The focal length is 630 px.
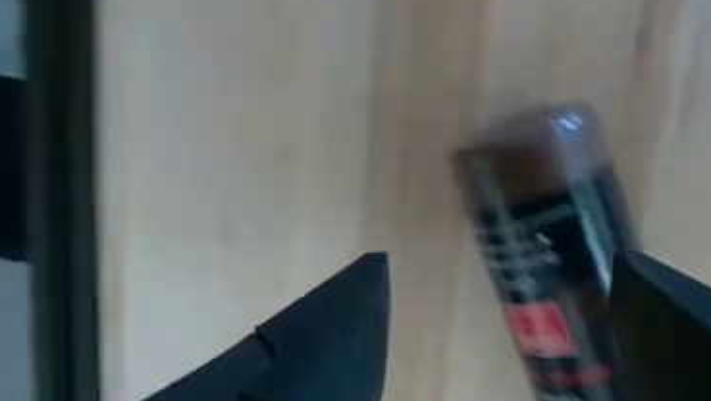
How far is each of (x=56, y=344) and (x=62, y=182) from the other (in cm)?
4.6

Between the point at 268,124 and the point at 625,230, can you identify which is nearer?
the point at 625,230

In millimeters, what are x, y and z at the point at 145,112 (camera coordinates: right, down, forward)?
(-52, -22, 167)

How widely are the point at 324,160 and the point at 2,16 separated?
0.092 m

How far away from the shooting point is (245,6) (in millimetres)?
154

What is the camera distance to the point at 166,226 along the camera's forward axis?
17.3 cm

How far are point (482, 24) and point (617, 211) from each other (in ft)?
0.175

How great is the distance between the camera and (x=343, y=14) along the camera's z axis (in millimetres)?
149

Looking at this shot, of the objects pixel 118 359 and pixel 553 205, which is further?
pixel 118 359

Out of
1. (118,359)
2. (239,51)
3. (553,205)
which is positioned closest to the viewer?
(553,205)

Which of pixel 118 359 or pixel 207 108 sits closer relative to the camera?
pixel 207 108

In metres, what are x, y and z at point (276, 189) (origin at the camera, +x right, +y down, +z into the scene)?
(-0.019, -0.003, 0.164)

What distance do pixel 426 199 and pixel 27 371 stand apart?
0.131m

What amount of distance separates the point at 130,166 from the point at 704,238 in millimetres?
145

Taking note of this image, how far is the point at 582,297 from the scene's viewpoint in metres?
0.120

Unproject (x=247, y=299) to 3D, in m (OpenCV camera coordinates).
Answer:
(-0.027, 0.026, 0.173)

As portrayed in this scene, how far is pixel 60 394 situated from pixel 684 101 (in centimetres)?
18.4

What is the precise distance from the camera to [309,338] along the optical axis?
0.246 feet

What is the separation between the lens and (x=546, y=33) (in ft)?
0.454

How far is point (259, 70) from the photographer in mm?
157

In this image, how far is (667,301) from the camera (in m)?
0.083

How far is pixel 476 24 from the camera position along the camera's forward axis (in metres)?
0.142

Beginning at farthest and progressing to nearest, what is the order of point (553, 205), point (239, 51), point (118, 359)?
point (118, 359), point (239, 51), point (553, 205)
